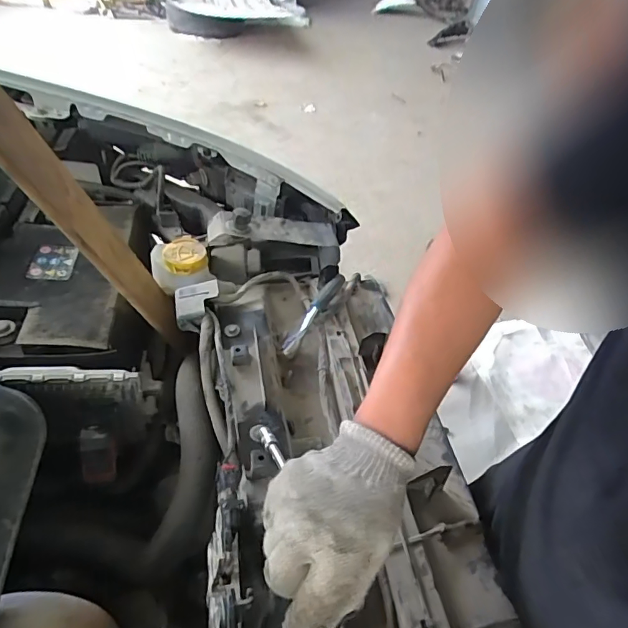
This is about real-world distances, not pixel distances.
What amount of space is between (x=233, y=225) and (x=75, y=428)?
0.34m

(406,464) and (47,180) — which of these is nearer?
(406,464)

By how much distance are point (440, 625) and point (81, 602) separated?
1.097 ft

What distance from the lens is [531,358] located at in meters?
1.79

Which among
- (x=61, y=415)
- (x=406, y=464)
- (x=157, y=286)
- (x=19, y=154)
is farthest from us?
(x=157, y=286)

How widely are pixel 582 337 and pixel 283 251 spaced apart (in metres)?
1.57

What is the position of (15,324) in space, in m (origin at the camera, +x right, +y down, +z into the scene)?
(-0.377, 0.013, 0.590)

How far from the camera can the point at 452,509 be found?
1.527ft

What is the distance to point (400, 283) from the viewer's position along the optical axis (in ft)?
7.27

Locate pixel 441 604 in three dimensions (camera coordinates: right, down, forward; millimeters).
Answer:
(107, 245, 393)

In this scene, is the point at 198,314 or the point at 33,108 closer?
the point at 198,314

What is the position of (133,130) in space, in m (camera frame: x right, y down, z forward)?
(-0.325, -0.329, 0.837)

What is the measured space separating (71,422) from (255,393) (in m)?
0.24

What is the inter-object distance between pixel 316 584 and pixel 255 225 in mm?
512

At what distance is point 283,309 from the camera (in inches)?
26.05

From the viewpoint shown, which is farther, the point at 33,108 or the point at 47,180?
the point at 33,108

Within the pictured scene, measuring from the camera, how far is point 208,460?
54.9 centimetres

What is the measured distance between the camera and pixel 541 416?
150.7 cm

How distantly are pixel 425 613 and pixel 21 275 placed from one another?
630mm

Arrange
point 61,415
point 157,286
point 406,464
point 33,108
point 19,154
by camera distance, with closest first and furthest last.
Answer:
point 406,464 → point 19,154 → point 61,415 → point 157,286 → point 33,108

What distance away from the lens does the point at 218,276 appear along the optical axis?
0.69m

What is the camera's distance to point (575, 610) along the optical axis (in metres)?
0.27

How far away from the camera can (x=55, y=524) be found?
57.8 centimetres
